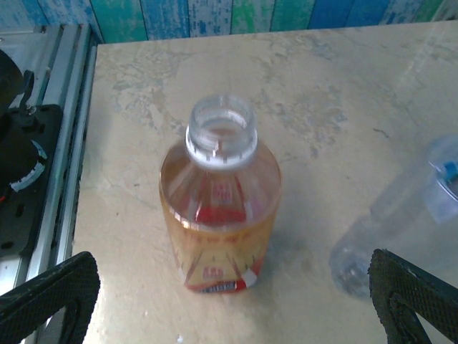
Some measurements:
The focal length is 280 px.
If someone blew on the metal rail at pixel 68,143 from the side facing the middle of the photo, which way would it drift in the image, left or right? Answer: Left
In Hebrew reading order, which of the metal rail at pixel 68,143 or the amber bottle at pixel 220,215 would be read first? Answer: The amber bottle
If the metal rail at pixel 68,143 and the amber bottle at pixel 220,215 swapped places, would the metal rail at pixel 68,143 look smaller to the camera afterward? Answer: No
